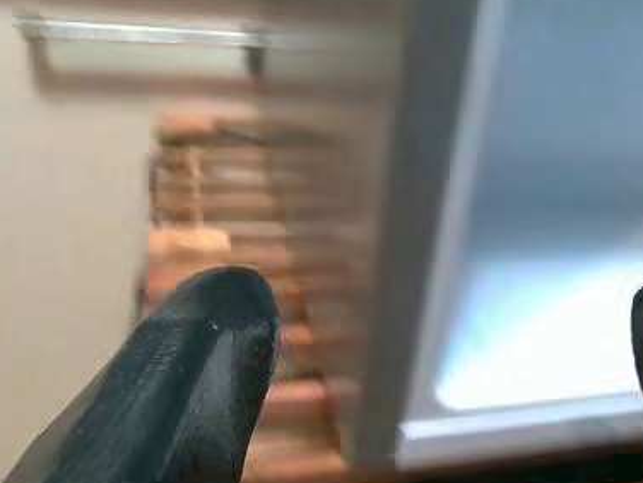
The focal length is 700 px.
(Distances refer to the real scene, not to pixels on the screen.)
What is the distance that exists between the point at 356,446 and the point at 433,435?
35mm

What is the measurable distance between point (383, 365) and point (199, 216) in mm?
215

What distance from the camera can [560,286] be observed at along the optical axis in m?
0.38

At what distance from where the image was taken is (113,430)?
65mm

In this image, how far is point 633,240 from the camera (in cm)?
43.6

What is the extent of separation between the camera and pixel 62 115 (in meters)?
0.67

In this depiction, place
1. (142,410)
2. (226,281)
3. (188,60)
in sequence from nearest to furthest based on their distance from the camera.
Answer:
1. (142,410)
2. (226,281)
3. (188,60)

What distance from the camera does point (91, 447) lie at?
0.208 feet

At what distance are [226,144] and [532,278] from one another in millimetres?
297

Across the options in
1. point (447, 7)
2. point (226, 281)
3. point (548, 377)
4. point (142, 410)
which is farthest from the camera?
point (548, 377)

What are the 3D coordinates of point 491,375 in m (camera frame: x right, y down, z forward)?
(0.080, 0.063, 0.319)

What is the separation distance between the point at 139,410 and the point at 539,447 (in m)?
0.29

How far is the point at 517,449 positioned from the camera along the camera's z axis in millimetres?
312

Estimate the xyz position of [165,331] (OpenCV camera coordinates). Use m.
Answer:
(-0.017, 0.010, 0.078)

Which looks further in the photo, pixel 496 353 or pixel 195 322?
pixel 496 353

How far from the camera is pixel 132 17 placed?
632 millimetres

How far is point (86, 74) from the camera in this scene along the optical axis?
65.4cm

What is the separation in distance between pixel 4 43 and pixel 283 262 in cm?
36.4

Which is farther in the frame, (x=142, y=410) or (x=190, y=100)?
(x=190, y=100)

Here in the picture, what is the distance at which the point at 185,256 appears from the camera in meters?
0.43

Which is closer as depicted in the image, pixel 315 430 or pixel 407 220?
pixel 407 220

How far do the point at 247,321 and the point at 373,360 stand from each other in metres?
0.21

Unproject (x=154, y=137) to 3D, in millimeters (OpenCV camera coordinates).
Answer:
(-160, -99, 695)
